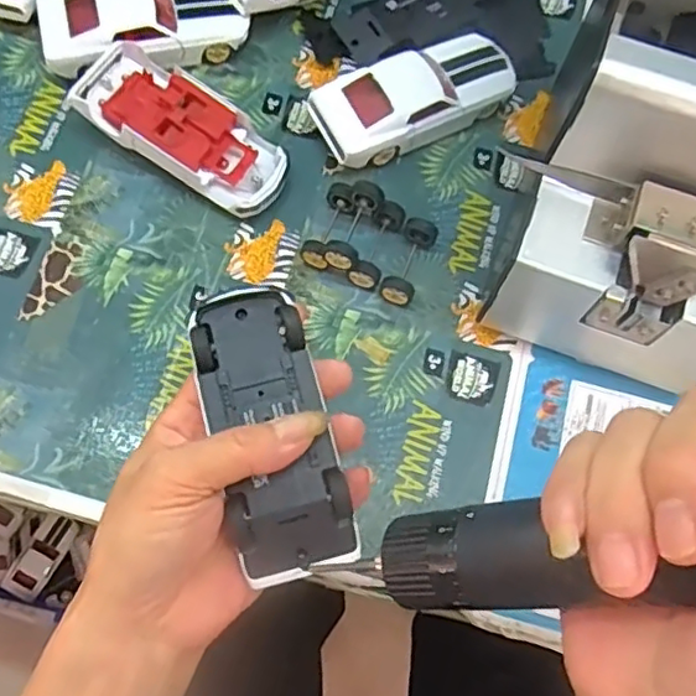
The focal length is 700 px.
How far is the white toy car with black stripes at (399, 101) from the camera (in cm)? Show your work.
Edge pixels: (321, 136), (507, 55)
Real size ~ 12.8 cm
Apparent size = sqrt((507 - 321)**2 + (136 - 55)**2) = 203 px
Depth = focal length * real size / apparent size = 700 * 12.8 / 203 = 44.1 cm
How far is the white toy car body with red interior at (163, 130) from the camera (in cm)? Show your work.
Edge pixels: (85, 70), (280, 191)
Real size ~ 13.9 cm
Apparent size = sqrt((280 - 85)**2 + (191 - 70)**2) = 229 px
Depth = focal length * real size / apparent size = 700 * 13.9 / 229 = 42.5 cm
